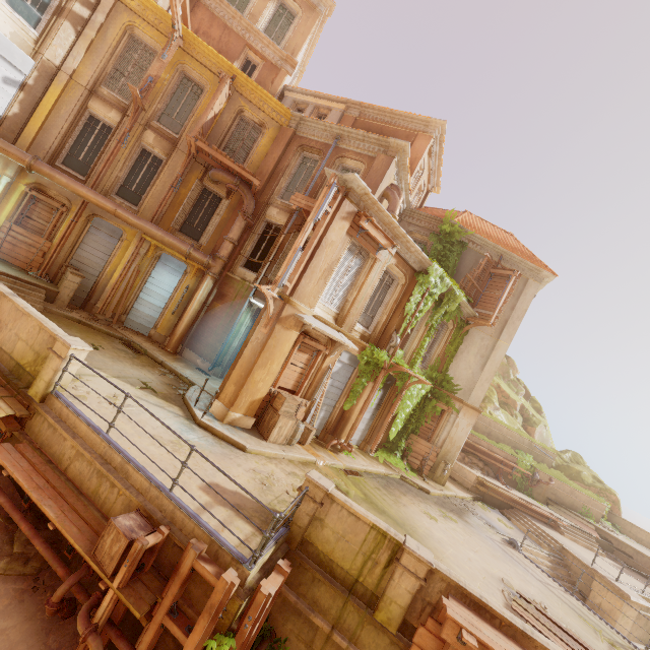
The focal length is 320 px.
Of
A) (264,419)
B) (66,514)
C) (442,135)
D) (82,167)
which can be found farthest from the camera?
(442,135)

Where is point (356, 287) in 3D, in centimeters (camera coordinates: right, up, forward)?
(127, 147, 1285)

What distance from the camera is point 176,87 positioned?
1496cm

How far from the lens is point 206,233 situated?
15867mm

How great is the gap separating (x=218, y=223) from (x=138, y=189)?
376 centimetres

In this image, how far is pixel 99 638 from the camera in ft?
16.1

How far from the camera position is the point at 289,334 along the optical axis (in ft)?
36.0

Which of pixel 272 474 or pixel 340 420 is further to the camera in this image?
pixel 340 420

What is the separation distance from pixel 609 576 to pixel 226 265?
22.6m

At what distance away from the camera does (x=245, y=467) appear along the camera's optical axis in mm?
8672

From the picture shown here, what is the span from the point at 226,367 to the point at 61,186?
9766 mm

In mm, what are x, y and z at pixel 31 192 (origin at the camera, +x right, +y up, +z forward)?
(-12023, 5439, 13336)

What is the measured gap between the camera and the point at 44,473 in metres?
6.51

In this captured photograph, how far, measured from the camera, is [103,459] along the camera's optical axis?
6.63m

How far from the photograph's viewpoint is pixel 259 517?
22.7 ft

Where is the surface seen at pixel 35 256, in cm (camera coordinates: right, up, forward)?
(-1216, 288, 1363)

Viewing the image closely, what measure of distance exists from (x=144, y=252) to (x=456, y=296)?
1475 cm

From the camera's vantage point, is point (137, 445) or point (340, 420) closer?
point (137, 445)

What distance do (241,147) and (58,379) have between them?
1319cm

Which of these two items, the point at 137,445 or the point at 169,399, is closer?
the point at 137,445

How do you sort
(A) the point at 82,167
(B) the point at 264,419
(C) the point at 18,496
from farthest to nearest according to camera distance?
(A) the point at 82,167 > (B) the point at 264,419 > (C) the point at 18,496

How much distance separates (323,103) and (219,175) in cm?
935

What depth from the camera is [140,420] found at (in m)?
8.23
